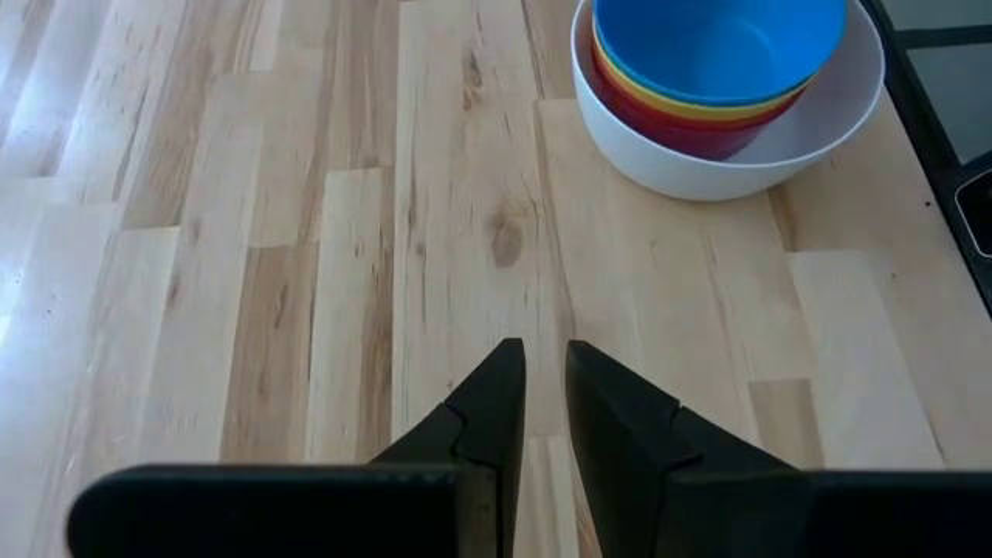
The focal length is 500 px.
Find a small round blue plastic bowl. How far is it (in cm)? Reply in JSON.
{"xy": [718, 53], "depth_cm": 28.9}
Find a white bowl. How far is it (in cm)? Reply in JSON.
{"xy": [828, 115], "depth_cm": 27.2}
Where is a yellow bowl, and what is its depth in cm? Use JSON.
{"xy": [679, 109], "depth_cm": 24.2}
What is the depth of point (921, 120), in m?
0.312
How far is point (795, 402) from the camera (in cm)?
25.1
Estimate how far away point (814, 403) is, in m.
0.250
